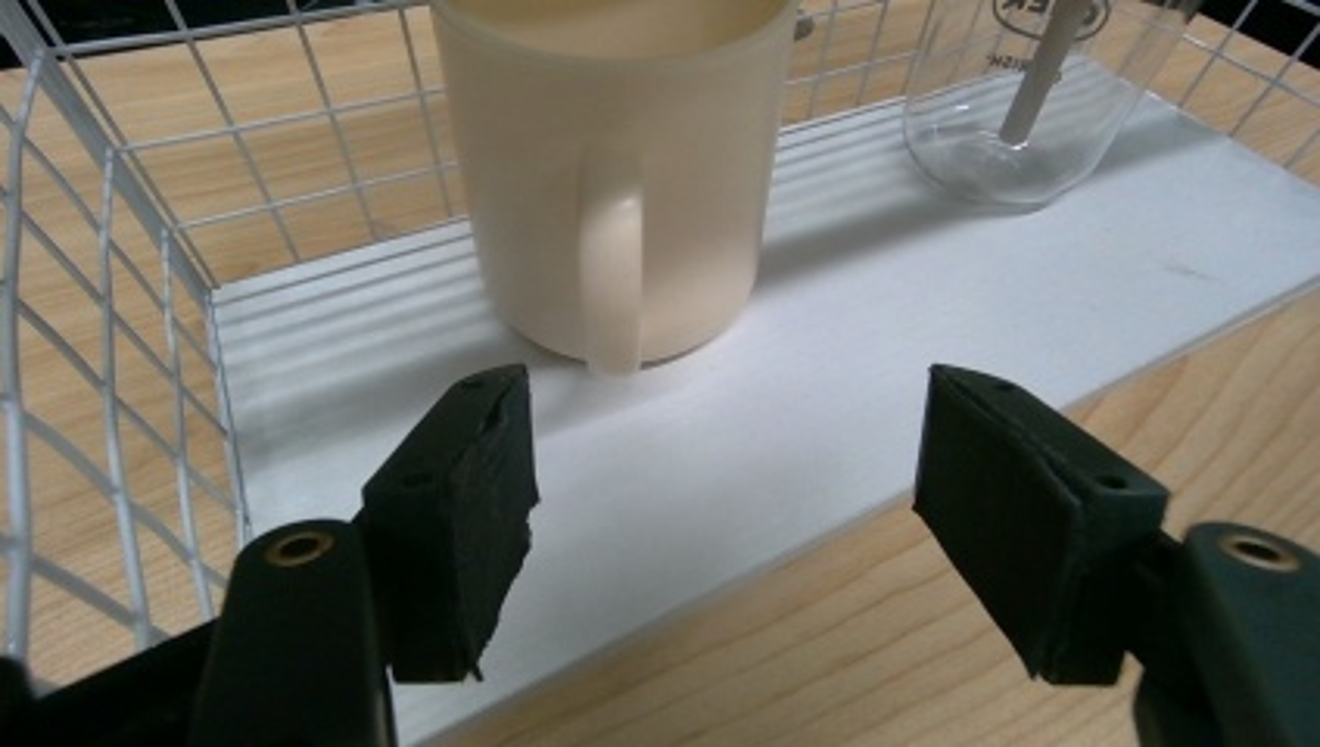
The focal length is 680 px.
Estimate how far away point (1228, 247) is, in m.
0.241
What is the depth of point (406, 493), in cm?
6.7
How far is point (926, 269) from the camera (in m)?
0.226
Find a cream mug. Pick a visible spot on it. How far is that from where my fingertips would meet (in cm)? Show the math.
Where the fingertips would meet: at (717, 418), depth ~ 11.4 cm
Cream mug: at (614, 166), depth ~ 12.0 cm
Ahead = object depth - fingertip depth = 12.0 - 11.4 = 0.6 cm
Right of the fingertips ~ -1.8 cm
Down from the fingertips ~ -4.4 cm
Total distance = sqrt(ahead**2 + right**2 + down**2) = sqrt(0.6**2 + (-1.8)**2 + (-4.4)**2) = 4.8 cm
